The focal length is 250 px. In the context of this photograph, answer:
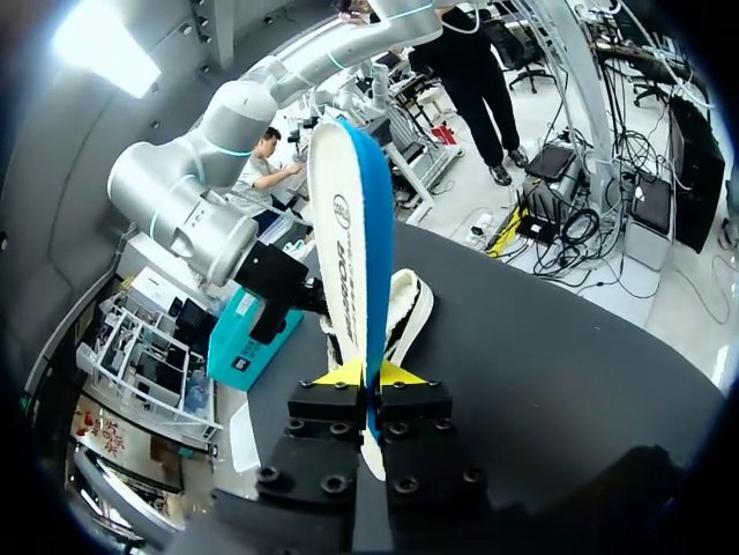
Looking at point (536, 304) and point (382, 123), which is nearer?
point (536, 304)

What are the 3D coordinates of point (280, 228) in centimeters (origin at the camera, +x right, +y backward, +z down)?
(-66.9, -167.7, -31.6)

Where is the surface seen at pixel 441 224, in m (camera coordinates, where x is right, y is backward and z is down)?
(0.487, -1.635, -0.326)

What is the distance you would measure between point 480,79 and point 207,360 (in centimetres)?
420.4

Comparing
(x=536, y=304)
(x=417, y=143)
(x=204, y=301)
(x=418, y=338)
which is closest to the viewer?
(x=536, y=304)

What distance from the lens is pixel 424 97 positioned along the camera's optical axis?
2.30 meters

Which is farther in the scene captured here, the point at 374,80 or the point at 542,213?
the point at 374,80

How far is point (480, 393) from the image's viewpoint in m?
0.26

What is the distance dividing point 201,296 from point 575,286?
15.723ft

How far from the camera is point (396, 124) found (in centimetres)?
178.7

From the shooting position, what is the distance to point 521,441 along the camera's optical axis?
19.2 cm

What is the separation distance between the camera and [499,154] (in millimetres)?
1334

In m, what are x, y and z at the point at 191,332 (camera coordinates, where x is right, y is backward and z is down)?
(-2.496, -2.623, 0.840)

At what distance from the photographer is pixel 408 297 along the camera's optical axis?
38.3cm

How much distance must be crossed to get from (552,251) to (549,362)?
92.3 centimetres

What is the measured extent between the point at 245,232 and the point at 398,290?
0.833ft

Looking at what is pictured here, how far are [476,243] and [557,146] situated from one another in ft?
2.45

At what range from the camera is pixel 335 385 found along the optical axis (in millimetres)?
86

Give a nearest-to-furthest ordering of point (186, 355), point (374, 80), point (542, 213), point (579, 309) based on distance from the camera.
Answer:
1. point (579, 309)
2. point (542, 213)
3. point (374, 80)
4. point (186, 355)

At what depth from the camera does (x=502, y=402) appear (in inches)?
9.37

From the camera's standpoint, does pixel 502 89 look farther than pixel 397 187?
No

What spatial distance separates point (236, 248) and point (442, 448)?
0.26 meters

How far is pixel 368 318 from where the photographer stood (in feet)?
0.29
